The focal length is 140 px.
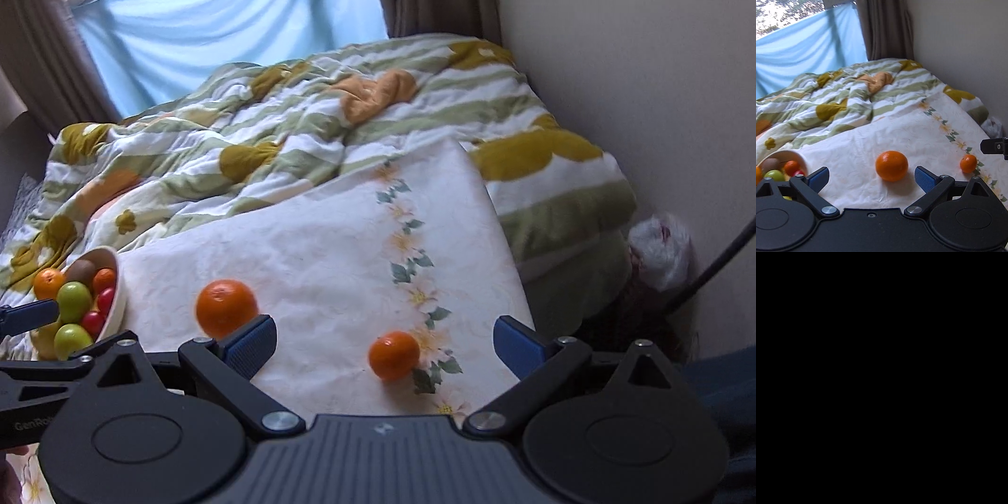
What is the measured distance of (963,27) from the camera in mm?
608

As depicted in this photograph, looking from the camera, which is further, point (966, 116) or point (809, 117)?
point (809, 117)

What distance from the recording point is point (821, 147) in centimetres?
32.3

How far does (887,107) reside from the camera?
0.707 m

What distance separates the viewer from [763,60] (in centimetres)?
94.3

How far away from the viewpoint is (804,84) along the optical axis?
955mm

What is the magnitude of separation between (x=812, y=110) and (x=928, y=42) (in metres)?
0.986

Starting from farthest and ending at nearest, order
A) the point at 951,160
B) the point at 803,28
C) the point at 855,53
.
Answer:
1. the point at 855,53
2. the point at 803,28
3. the point at 951,160

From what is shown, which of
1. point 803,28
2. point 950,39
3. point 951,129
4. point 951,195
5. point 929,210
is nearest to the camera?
point 929,210

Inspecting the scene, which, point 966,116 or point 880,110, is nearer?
point 966,116

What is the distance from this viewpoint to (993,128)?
63.2cm

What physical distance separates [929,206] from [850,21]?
4.951 feet

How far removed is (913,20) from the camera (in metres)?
0.994

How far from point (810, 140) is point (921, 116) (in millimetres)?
482

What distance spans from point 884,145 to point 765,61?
4.823 ft

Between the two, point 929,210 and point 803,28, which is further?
point 803,28

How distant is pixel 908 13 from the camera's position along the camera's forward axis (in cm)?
98.9

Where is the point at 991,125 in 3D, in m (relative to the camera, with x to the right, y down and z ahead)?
(0.619, -0.015, 0.649)

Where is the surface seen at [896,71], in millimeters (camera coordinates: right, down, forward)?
(100, -381, 954)

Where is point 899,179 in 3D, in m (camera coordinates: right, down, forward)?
(0.032, 0.093, 0.241)

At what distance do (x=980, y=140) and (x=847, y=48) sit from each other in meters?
1.400

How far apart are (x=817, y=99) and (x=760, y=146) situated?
46.4cm

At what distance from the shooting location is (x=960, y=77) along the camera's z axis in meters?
0.833
